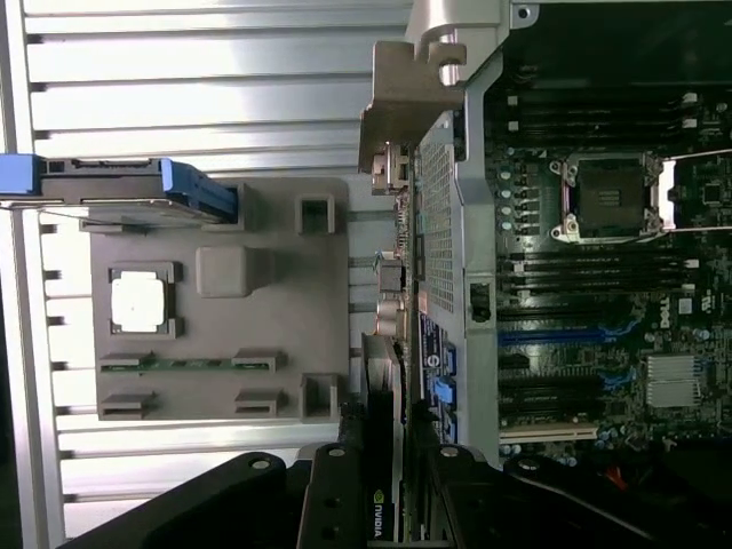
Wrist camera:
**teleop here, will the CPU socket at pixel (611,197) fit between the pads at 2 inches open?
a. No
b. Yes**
a

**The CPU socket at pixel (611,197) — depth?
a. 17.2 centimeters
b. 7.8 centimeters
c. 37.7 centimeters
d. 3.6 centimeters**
c

